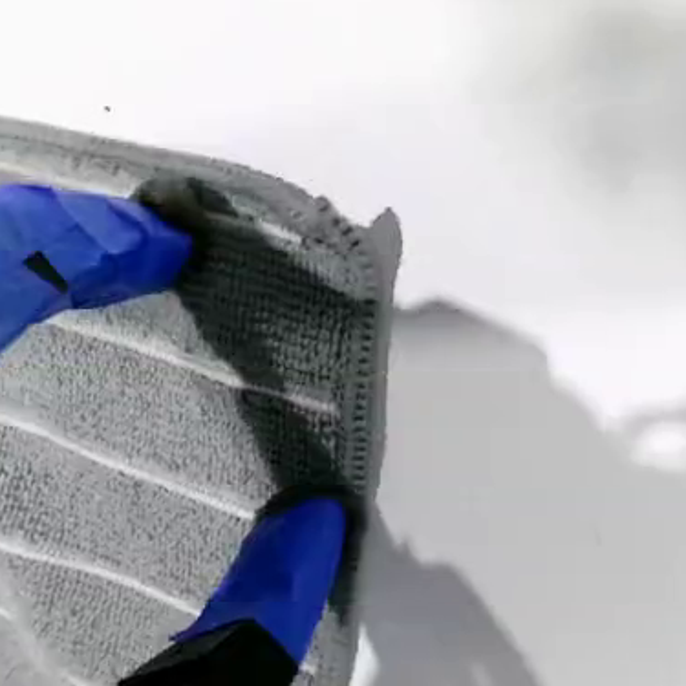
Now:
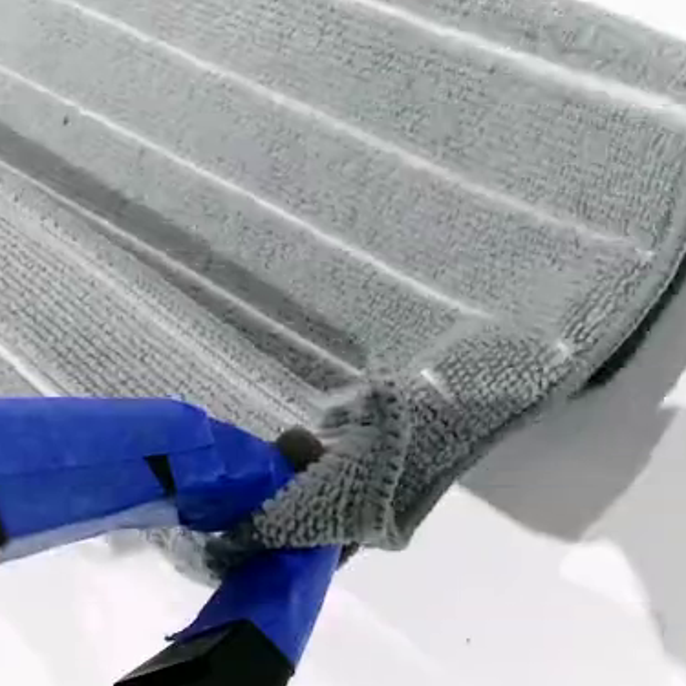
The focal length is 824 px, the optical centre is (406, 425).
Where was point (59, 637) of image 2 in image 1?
out of view
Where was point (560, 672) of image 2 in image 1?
out of view
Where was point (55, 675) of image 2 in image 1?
out of view
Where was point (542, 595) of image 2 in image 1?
out of view
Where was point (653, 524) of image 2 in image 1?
out of view
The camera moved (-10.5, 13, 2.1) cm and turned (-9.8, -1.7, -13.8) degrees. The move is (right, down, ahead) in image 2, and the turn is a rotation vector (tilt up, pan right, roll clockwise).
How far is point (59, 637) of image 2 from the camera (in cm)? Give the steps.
In image 1: out of view, so can't triangulate
Depth ≈ 39.6 cm
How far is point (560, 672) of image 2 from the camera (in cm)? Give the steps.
In image 1: out of view, so can't triangulate
Depth ≈ 20.0 cm
